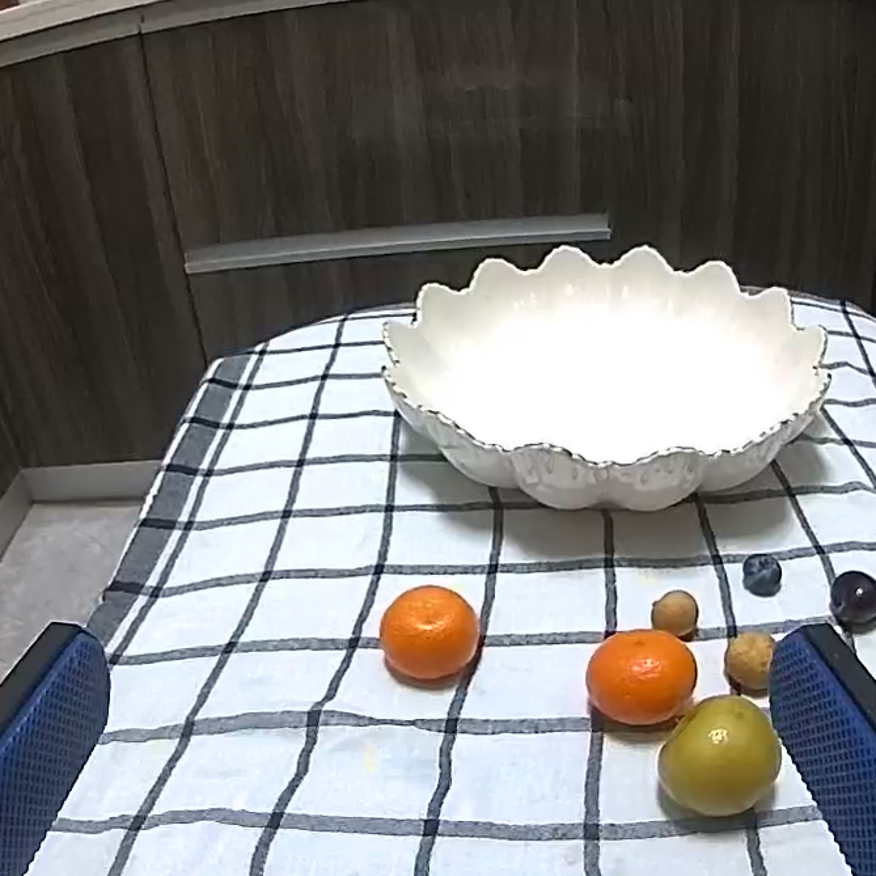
If a banner gradually covered the image from the top down, which of the smaller orange at (430,623) or the yellow-green fruit at (720,760) would be hidden first? The smaller orange
From the camera's view, which side of the smaller orange at (430,623) faces away from the yellow-green fruit at (720,760), left or right, so a sideways reach there won't hit the yellow-green fruit at (720,760)? Left
On a slide of this picture viewed from its reverse side, which way from the smaller orange at (430,623) is the yellow-green fruit at (720,760), left or right? Left
A scanner reads this picture one horizontal line at a time, beginning with the top line. Which of the yellow-green fruit at (720,760) or the smaller orange at (430,623) does it reach first? The smaller orange
